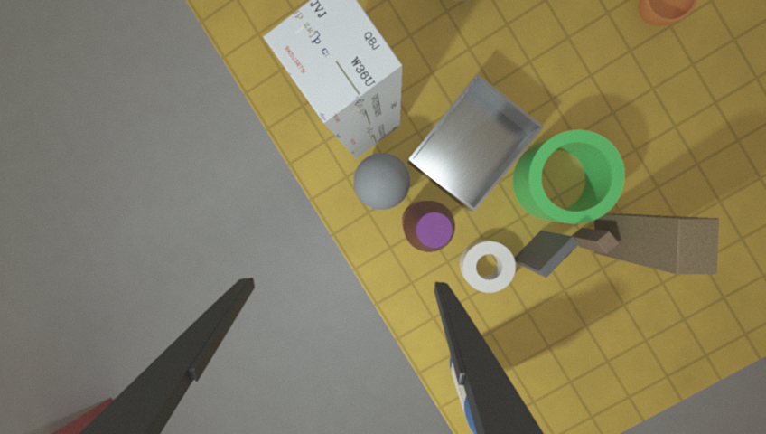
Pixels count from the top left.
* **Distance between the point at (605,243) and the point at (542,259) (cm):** 7.3 centimeters
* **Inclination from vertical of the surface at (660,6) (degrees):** 90°
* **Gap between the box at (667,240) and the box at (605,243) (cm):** 0.4 centimeters
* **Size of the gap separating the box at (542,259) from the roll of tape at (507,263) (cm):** 0.4 centimeters
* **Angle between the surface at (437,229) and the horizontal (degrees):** 0°
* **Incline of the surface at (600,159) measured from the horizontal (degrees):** 90°
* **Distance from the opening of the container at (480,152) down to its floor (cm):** 3.2 centimeters
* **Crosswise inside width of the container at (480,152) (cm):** 9.1 centimeters
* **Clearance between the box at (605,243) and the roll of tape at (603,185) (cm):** 1.8 centimeters
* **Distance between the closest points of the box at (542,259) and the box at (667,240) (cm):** 5.8 centimeters
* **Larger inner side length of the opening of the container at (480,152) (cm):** 11.7 centimeters
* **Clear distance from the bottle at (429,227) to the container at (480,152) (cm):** 2.1 centimeters
